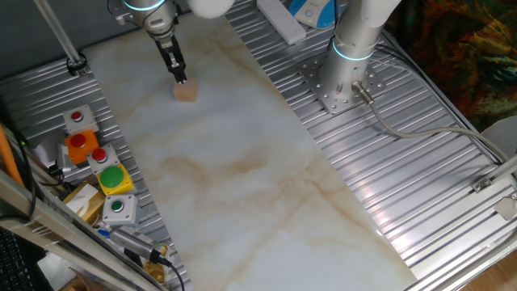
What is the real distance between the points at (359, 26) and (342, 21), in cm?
6.0
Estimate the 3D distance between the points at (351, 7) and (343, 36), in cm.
9.3
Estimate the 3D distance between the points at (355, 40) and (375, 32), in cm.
5.5
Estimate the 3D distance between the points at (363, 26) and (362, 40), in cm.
5.4
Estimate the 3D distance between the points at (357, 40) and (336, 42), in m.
0.072
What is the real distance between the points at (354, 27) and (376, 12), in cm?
7.4
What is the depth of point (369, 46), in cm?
104.8
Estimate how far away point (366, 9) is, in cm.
90.7
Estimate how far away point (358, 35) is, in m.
1.000
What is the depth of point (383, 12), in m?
0.934
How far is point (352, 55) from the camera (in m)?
1.068
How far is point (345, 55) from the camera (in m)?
1.077
